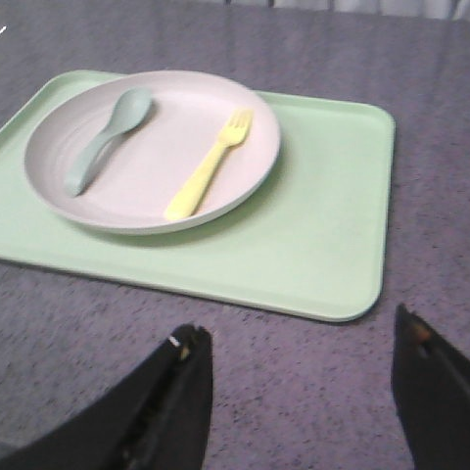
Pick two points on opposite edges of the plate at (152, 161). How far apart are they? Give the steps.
True size ~ 21.9 cm
Edge pixels: (25, 152), (277, 152)
Size in the image = 277 - 25 = 252 px
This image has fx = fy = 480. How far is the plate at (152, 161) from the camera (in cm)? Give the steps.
Depth = focal length * true size / size in the image = 480 * 21.9 / 252 = 41.7 cm
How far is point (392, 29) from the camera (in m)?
0.637
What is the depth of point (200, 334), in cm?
10.6
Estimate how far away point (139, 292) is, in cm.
36.3
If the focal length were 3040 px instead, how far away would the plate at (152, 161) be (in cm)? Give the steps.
Depth = focal length * true size / size in the image = 3040 * 21.9 / 252 = 264.2 cm
